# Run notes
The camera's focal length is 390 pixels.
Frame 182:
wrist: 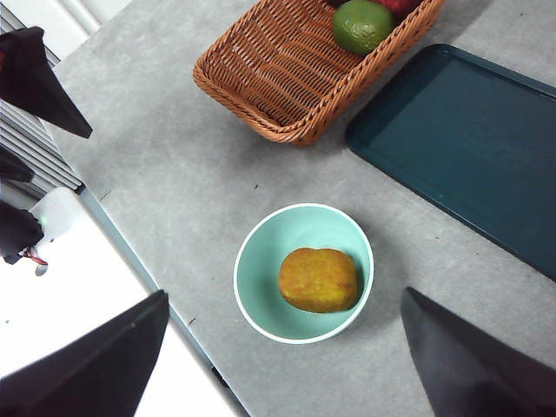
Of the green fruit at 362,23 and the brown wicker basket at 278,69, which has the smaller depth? the green fruit
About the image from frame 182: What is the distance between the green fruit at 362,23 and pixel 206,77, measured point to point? about 184mm
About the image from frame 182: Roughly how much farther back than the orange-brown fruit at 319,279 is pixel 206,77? about 134mm
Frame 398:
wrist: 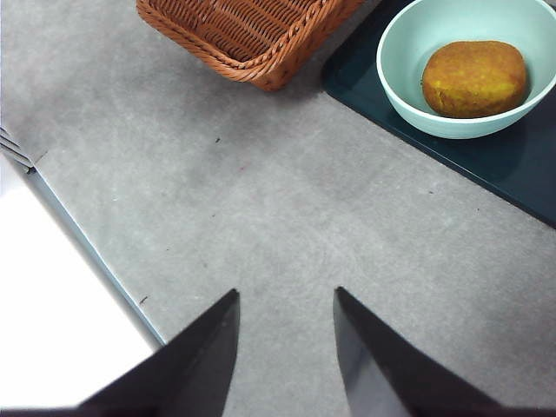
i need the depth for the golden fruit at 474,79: about 267mm
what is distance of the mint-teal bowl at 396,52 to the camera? about 299mm
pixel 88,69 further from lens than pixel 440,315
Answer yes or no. yes
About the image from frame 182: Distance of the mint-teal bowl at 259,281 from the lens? about 364mm
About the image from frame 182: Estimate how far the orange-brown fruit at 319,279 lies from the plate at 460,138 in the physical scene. about 202mm
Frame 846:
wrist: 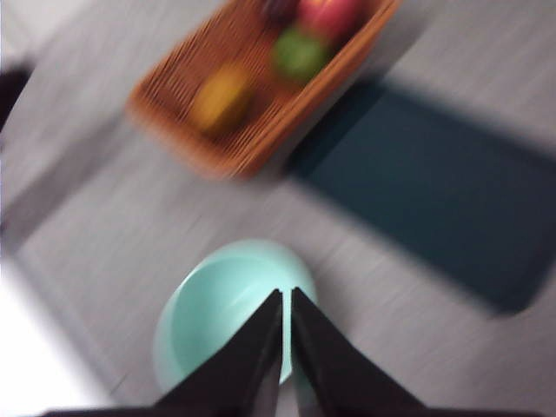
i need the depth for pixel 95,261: about 429mm
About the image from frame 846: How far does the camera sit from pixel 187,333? about 338mm
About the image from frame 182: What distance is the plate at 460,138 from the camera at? about 387mm
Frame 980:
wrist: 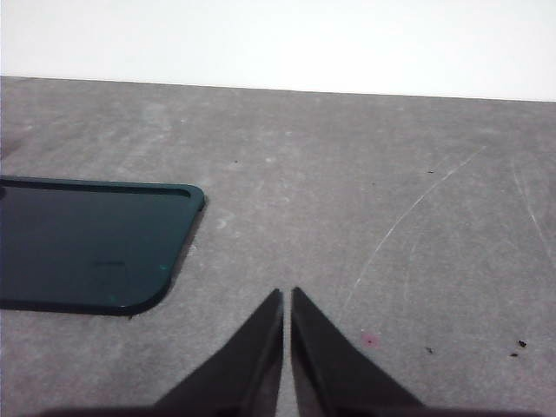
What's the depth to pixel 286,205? about 380mm
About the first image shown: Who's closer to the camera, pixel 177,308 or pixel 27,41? pixel 27,41
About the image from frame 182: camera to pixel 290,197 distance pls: about 423mm
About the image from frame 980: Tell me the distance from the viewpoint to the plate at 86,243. about 320mm
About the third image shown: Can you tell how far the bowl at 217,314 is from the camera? about 361mm
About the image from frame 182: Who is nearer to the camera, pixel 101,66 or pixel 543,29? pixel 543,29
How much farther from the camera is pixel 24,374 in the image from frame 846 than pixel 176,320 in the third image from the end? 61mm
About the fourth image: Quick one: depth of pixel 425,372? about 232mm
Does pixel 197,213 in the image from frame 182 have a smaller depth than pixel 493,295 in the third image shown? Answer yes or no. no
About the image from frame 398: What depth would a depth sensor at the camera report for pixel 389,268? about 285mm
